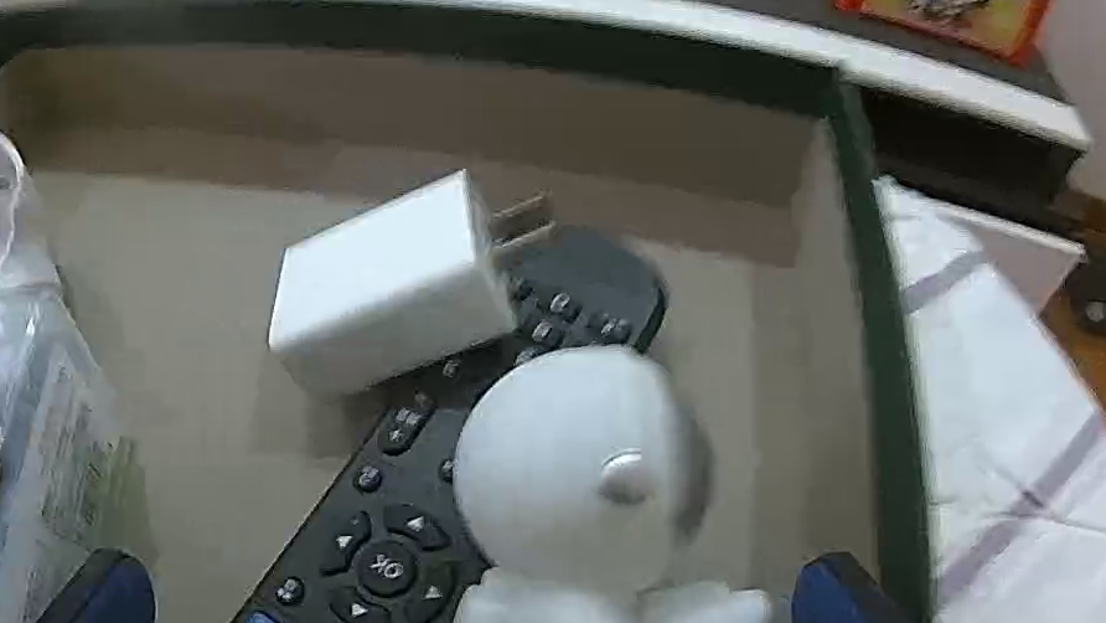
With y pointing up, when moving the mouse from the black remote to the white charger, is the vertical offset positive or negative? Positive.
If the photo were flipped upside down, which of the black remote or the white charger would end up nearer the bottom edge? The white charger.
